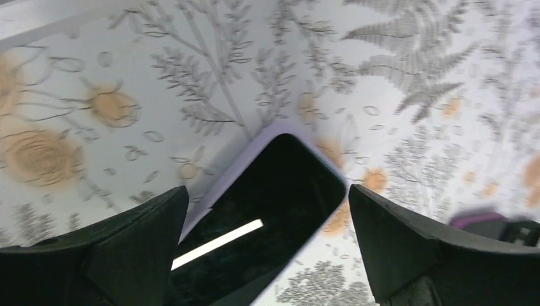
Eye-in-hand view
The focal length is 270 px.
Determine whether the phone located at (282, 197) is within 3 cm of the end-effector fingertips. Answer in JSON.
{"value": true}
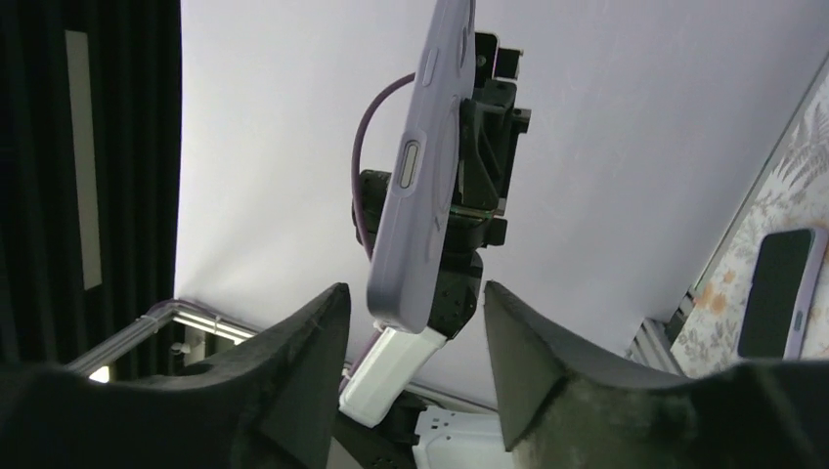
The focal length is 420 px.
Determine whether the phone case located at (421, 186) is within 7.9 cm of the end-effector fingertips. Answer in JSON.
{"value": true}
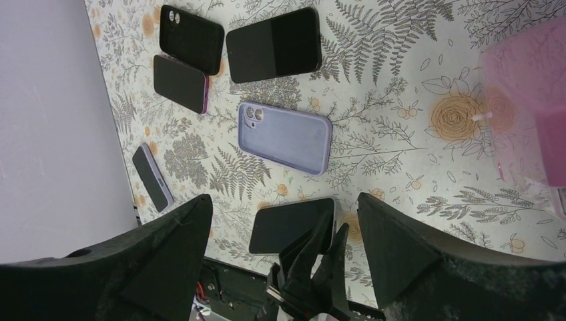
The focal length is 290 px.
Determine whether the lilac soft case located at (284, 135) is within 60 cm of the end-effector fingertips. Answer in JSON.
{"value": true}
